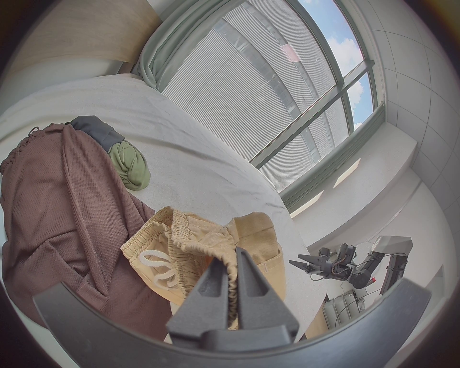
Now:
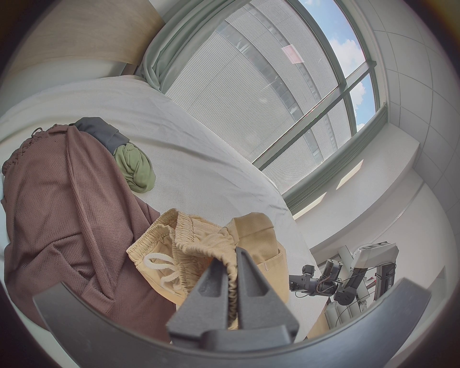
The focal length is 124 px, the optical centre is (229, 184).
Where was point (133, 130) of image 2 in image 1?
[128, 128]
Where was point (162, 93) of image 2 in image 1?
[158, 92]
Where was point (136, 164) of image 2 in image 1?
[130, 162]
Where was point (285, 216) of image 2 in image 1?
[282, 214]
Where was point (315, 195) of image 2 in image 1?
[312, 193]
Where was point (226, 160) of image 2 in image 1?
[222, 159]
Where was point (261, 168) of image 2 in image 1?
[258, 166]
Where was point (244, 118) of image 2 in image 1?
[241, 116]
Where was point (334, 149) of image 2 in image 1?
[332, 147]
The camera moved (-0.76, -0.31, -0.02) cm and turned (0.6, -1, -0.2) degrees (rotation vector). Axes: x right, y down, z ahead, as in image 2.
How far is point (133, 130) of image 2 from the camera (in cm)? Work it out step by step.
In image 1: (128, 128)
Lens distortion: too large to triangulate
Depth by eye ≈ 32.9 cm
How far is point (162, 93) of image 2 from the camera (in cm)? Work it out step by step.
In image 1: (158, 92)
Lens distortion: too large to triangulate
Depth by eye ≈ 80.2 cm
